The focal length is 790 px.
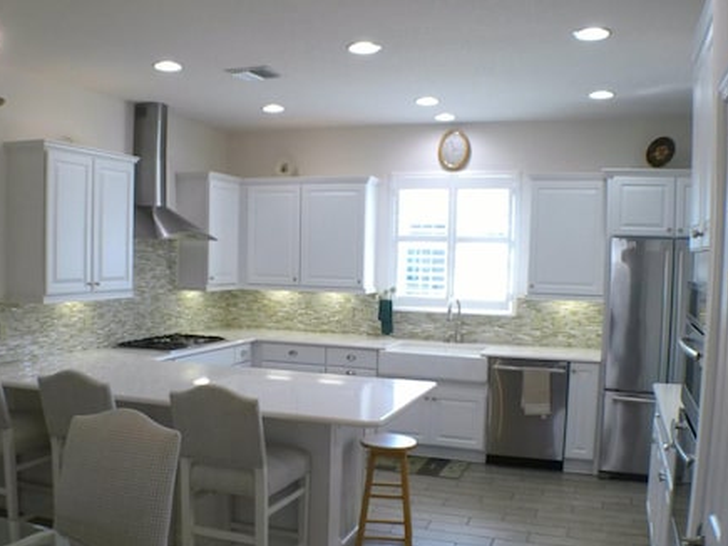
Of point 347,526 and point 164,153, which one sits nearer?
point 347,526

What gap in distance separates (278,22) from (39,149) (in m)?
1.77

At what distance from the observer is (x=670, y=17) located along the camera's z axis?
3642 mm

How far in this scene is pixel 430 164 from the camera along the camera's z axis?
673 cm

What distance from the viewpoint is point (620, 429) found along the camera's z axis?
567 cm

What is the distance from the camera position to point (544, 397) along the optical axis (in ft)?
19.1

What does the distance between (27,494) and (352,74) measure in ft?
10.3

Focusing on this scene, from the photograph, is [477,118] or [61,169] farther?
[477,118]

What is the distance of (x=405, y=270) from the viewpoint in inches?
271

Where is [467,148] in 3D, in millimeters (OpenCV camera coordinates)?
(846, -1020, 6589)

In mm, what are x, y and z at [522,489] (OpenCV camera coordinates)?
(1076, 1474, 5364)

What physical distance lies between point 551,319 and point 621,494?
1.56 meters

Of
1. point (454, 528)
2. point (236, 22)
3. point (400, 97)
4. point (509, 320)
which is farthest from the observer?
point (509, 320)

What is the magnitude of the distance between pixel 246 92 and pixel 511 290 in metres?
2.73

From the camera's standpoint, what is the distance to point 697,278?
8.92ft

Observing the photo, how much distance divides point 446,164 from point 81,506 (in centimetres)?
471

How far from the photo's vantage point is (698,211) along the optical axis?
3252 mm

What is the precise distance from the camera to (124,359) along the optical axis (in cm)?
495

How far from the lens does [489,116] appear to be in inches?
246

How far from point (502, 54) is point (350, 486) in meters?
2.44

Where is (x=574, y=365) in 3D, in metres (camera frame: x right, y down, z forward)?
(1.53, 0.68, 5.83)

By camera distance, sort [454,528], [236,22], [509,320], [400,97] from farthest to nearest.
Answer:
[509,320]
[400,97]
[454,528]
[236,22]

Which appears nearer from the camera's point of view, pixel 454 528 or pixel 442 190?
pixel 454 528
